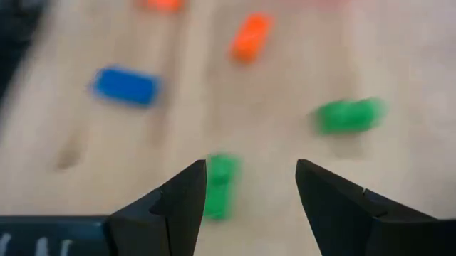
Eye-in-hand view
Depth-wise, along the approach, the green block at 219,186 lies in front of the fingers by 0.09 m.
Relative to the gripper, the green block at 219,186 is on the left.
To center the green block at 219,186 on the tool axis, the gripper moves 0.02 m left and 0.07 m down.
